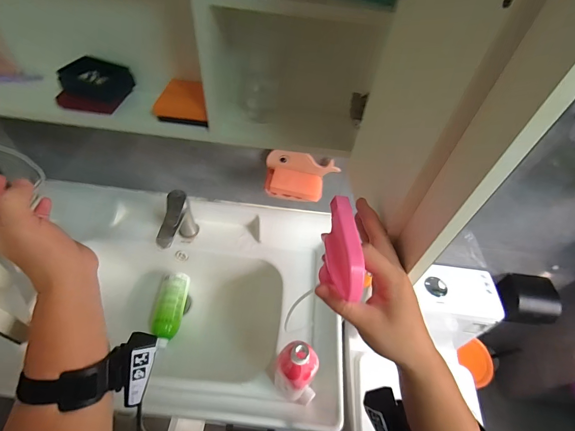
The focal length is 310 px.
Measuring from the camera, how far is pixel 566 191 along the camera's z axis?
0.67 metres

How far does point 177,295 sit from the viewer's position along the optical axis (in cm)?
75.3

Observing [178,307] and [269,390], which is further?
[178,307]

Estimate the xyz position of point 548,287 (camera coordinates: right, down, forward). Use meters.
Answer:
(0.773, 0.213, 0.906)

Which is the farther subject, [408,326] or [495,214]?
[495,214]

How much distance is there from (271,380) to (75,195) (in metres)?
0.65

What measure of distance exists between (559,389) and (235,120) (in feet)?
4.99

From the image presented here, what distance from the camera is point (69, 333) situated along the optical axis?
0.28m

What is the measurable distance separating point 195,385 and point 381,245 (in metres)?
0.45

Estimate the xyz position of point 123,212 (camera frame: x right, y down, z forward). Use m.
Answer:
(-0.434, -0.007, 0.811)

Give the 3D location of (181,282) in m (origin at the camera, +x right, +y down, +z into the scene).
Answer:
(-0.267, 0.170, 0.769)

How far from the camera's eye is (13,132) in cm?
68.0

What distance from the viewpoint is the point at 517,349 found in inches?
47.97

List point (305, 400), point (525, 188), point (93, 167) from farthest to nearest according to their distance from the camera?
point (93, 167)
point (525, 188)
point (305, 400)

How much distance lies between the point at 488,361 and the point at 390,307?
1.20 meters

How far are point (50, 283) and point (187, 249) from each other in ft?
1.75

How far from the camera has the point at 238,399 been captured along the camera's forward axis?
1.828 feet

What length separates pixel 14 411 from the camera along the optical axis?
27.1 centimetres

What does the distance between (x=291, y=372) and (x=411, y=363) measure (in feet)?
0.88

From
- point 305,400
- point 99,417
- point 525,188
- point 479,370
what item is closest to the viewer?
point 99,417

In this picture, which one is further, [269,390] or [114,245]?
[114,245]

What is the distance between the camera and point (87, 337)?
0.967ft

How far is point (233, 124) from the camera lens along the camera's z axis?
52.6 cm
